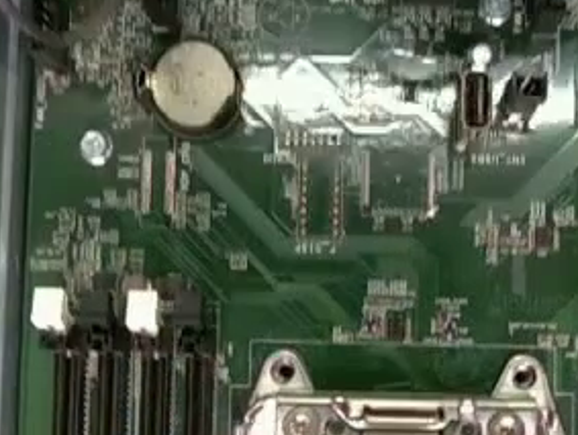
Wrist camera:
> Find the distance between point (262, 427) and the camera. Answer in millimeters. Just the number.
182
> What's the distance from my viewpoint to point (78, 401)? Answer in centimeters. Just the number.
18.6
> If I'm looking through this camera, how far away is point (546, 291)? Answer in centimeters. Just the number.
18.5
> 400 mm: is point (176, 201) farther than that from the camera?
no
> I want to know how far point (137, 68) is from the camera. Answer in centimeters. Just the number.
20.4
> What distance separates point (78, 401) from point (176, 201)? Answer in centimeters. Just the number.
5.2
